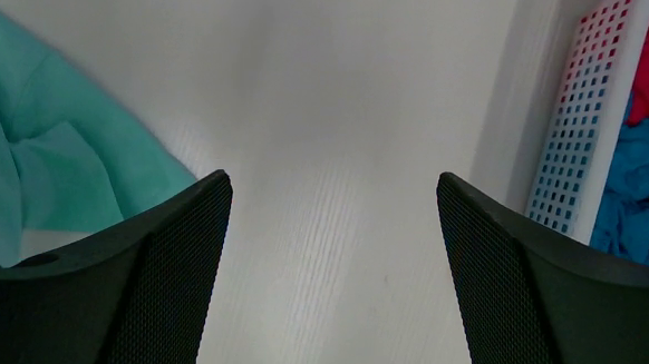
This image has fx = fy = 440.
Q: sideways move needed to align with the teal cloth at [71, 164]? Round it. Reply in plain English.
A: For the teal cloth at [71, 164]: 18 centimetres left.
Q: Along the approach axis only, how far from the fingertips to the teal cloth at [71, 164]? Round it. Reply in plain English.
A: 9 centimetres ahead.
